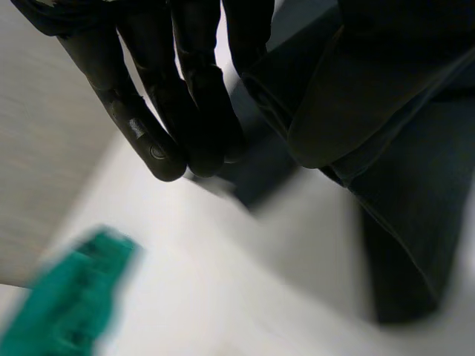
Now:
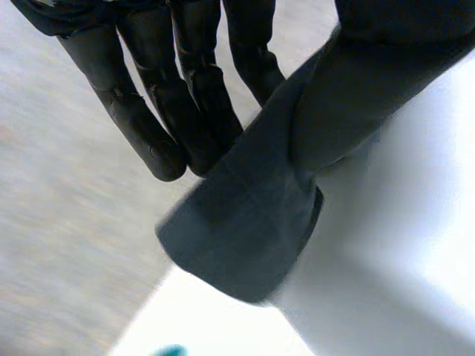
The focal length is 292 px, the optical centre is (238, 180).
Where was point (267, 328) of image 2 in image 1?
[168, 196]
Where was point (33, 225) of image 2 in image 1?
out of view
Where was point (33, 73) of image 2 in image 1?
out of view
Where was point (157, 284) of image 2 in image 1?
[79, 193]
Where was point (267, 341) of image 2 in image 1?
[168, 204]
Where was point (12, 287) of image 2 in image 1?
out of view
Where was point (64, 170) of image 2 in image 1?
out of view
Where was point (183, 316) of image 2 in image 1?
[106, 209]
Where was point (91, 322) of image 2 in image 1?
[20, 232]
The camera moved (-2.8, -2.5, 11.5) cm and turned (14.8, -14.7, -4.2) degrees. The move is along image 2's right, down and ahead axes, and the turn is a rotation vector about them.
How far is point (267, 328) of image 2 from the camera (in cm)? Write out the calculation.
Match in image 1: (168, 196)
Lens distortion: small
Without the rotation = (168, 196) rotated by (-14.8, 14.7, 4.2) degrees = (239, 271)
Parallax in y = 271 - 328 = -57 px
Pixels from centre = 271 - 180 = 91 px
Depth = (focal length * move down - pixels from centre * move ahead) / parallax = (292 * (-2.5) - 91 * 11.5) / (-57) = (-730 - 1046.5) / (-57) = -1776.5 / (-57) = 31.2 cm
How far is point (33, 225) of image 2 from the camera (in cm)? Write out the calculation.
Match in image 1: out of view, so can't triangulate
Estimated depth: about 52.9 cm
